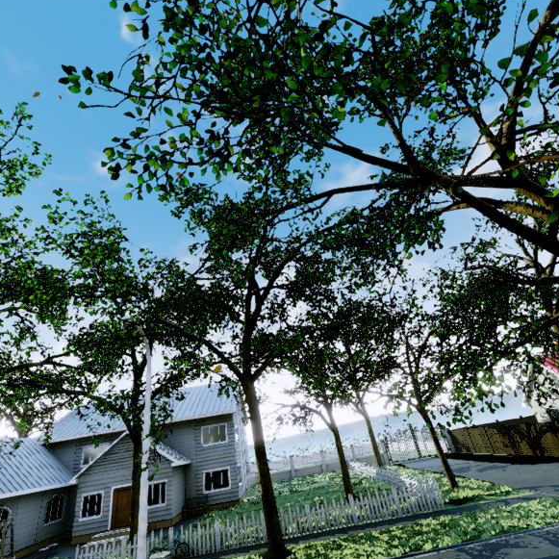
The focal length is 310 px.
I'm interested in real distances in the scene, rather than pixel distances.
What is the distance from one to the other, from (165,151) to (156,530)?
23.5 metres

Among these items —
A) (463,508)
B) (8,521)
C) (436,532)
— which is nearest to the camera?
(436,532)

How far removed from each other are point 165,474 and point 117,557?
7.28 metres

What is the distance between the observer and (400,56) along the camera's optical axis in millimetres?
2511

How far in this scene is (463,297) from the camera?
19.0 meters

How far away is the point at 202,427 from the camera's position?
2407 centimetres

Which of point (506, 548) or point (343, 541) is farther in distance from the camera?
point (343, 541)

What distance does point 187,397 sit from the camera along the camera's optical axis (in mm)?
27741

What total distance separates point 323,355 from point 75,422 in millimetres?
26224

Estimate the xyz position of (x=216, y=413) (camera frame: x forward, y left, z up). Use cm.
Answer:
(2401, 491, -1044)

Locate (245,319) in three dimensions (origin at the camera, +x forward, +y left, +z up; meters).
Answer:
(14.05, 1.55, -1.84)

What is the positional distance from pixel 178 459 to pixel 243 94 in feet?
78.1

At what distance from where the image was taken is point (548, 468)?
18.6 m

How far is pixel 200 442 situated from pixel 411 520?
15959 mm

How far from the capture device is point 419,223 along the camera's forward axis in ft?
18.2

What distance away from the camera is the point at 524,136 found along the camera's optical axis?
104 inches

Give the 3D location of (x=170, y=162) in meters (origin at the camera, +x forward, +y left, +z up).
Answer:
(3.20, 1.14, 1.23)

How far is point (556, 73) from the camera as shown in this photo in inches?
91.5

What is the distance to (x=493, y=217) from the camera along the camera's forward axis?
4.43 m

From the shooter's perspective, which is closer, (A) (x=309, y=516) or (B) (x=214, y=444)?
(A) (x=309, y=516)

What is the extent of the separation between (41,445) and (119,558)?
45.6 feet

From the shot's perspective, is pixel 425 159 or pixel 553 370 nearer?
pixel 425 159

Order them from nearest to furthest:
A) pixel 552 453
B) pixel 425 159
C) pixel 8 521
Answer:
pixel 425 159
pixel 8 521
pixel 552 453
